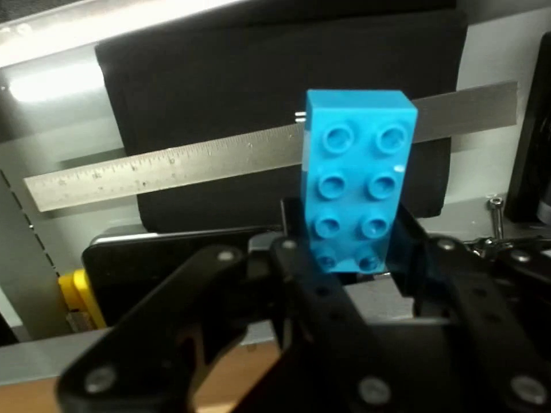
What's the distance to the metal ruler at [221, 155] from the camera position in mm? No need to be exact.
271 millimeters.

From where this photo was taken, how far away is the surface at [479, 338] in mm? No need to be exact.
80 millimeters.

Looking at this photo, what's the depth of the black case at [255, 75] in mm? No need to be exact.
254 millimeters.

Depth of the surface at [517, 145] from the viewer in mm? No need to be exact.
290 millimeters.

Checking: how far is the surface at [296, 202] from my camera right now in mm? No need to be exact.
159 millimeters.

